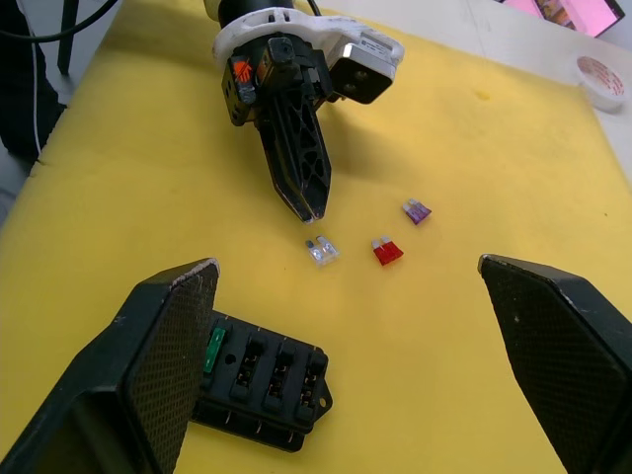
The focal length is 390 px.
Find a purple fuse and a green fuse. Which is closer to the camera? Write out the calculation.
Purple fuse: pixel (416, 209), depth: about 29.5 cm
Green fuse: pixel (218, 333), depth: about 17.5 cm
Comparison: 17.5 < 29.5
Answer: green fuse
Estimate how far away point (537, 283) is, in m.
0.076
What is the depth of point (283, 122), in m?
0.226
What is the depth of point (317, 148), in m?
0.229
